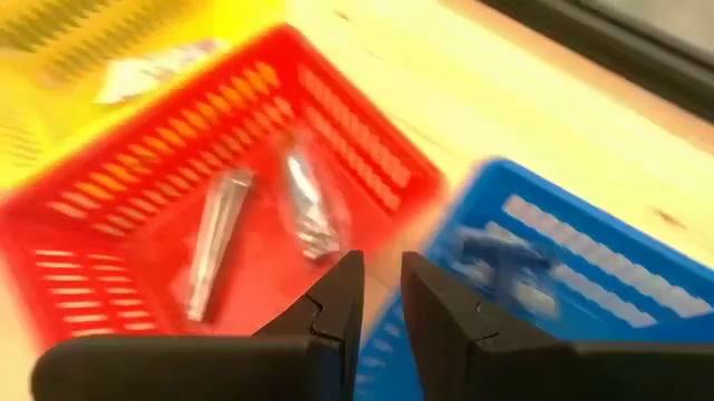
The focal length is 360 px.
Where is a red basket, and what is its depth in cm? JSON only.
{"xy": [100, 222], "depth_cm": 17.8}
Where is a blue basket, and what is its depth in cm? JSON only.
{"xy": [633, 290], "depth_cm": 14.4}
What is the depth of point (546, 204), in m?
0.14
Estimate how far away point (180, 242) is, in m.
0.19
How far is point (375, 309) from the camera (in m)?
0.17
